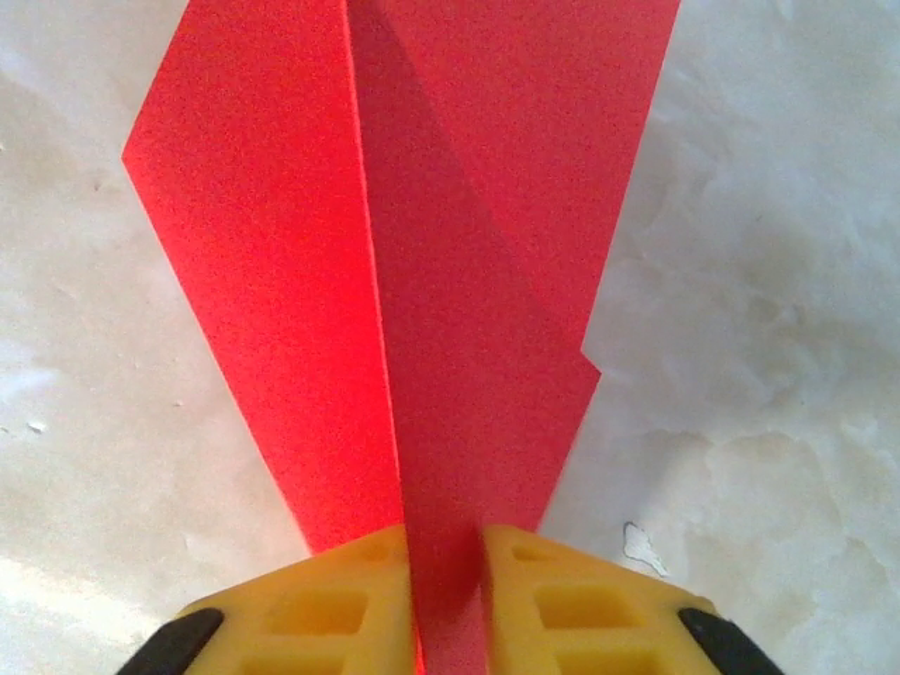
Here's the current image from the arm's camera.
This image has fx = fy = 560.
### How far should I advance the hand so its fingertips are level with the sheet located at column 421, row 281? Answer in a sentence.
The sheet located at column 421, row 281 lies ahead of the gripper tips, along the gripper axis, by 3.1cm.

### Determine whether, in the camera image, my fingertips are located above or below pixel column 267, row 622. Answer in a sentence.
In the camera image, the fingertips are above pixel column 267, row 622.

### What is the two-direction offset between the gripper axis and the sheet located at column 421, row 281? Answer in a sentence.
The alignment correction needed for the sheet located at column 421, row 281 in the end effector's frame is 0.6cm to the left and 3.7cm up.

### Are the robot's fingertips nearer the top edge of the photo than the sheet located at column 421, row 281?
No.

